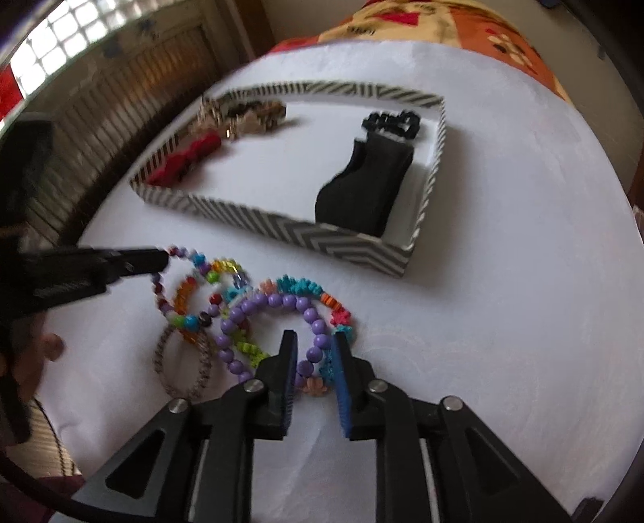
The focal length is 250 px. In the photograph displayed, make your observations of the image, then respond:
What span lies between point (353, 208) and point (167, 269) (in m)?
0.17

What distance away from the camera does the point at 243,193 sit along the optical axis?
0.22 metres

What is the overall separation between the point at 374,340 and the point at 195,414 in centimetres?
10.8

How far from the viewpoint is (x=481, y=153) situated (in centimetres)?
19.5

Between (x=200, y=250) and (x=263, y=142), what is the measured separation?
0.15 metres

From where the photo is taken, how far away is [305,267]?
173mm

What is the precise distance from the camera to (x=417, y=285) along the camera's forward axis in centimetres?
15.1

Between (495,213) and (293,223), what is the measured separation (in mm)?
169

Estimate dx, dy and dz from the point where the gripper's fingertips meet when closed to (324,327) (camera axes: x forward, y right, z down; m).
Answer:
(0.014, 0.007, -0.005)

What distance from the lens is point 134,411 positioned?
145 millimetres

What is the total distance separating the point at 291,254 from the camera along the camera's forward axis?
0.18m

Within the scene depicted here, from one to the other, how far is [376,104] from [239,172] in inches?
7.47

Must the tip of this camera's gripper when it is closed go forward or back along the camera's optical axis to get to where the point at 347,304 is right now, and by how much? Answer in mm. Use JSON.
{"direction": "forward", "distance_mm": 26}

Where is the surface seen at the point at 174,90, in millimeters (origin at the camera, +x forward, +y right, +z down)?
(414, -339, -460)

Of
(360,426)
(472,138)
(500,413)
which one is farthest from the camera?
(472,138)

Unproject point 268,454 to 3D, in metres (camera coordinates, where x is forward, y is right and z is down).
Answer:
(0.121, -0.026, 0.110)

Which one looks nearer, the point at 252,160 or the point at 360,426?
the point at 360,426

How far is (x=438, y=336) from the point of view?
13.4 centimetres

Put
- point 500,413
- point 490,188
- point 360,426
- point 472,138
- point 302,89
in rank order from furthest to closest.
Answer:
point 302,89
point 472,138
point 490,188
point 500,413
point 360,426

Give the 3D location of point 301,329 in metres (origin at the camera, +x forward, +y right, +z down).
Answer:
(0.153, -0.006, 0.034)

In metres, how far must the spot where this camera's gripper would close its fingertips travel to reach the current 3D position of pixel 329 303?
0.03

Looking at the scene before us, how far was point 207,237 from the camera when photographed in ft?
0.67

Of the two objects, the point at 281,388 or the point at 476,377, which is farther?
the point at 476,377

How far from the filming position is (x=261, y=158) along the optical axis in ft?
0.79

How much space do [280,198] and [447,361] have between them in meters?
0.18

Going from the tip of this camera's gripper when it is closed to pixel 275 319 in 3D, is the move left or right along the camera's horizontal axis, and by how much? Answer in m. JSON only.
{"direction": "left", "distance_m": 0.024}

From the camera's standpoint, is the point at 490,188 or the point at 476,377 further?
the point at 490,188
